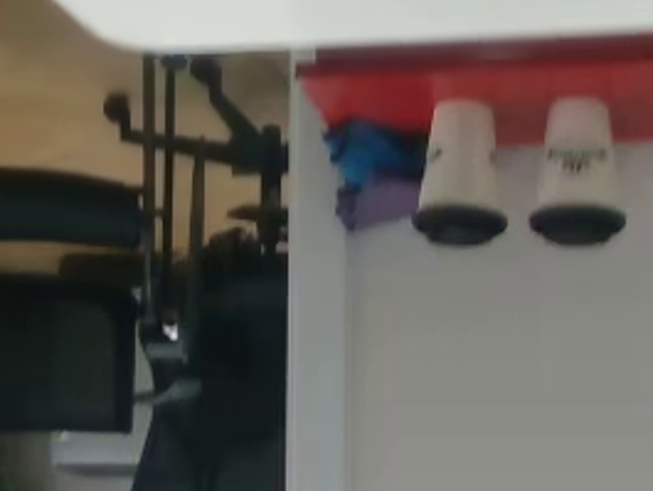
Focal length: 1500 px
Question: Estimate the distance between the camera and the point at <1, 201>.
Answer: 2.64 metres

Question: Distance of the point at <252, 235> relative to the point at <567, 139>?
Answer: 1.95 metres

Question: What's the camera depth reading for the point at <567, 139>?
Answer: 1.36 metres

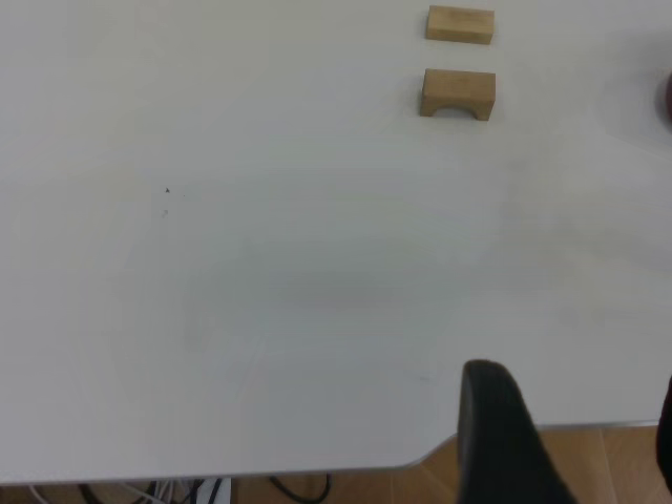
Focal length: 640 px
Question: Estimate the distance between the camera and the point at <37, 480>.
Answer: 0.46 metres

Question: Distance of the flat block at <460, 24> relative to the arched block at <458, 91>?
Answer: 0.09 metres

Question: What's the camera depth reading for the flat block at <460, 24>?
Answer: 0.61 metres

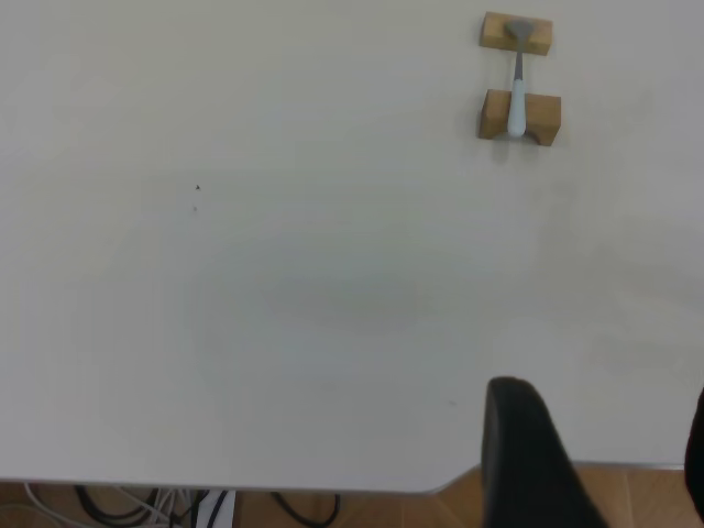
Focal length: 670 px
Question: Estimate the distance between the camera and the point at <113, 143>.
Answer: 0.58 metres

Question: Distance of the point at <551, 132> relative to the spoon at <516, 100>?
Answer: 0.04 metres

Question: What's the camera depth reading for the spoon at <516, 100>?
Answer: 0.56 metres

